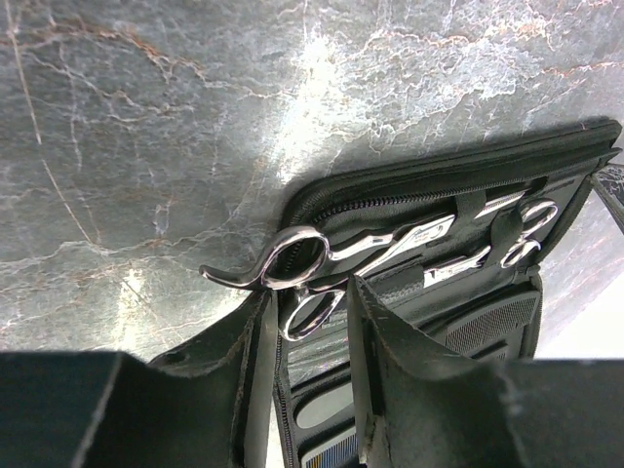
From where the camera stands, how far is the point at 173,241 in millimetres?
114

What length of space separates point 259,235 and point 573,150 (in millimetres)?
169

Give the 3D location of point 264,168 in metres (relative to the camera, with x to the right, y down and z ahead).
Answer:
(-0.016, -0.020, 0.114)

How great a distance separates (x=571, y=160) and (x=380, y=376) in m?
0.187

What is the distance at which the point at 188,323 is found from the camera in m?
0.141

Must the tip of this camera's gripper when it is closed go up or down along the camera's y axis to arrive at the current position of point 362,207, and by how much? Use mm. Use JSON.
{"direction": "up", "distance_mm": 29}

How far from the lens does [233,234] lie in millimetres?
125

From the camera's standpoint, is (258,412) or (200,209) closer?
(258,412)

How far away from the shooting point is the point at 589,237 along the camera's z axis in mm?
354

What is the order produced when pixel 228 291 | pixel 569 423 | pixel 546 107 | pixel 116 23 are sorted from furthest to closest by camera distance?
pixel 546 107
pixel 228 291
pixel 116 23
pixel 569 423

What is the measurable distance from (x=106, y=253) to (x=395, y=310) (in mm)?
147

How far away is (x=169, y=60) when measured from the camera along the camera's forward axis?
0.083 m

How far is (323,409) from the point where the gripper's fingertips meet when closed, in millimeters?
101

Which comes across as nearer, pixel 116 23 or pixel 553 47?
pixel 116 23

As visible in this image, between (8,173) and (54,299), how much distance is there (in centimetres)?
4.1

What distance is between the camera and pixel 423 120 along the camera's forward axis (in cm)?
13.6

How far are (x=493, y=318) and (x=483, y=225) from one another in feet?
0.324

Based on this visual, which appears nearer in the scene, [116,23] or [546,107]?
[116,23]

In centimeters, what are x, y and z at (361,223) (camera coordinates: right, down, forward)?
(1.6, -0.4, 14.2)

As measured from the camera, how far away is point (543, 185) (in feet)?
0.636

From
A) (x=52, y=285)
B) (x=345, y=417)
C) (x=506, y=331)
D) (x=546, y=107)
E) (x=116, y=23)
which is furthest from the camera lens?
(x=506, y=331)

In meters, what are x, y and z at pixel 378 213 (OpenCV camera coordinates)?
(0.023, -0.008, 0.143)

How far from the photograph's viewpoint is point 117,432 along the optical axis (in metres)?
0.033

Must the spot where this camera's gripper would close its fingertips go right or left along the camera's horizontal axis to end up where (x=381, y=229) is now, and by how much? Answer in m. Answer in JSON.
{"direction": "right", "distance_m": 0.027}

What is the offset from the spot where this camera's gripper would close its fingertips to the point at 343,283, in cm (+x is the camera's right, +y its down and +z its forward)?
(1.2, 0.1, 0.7)

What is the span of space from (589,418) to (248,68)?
92mm

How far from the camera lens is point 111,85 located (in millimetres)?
80
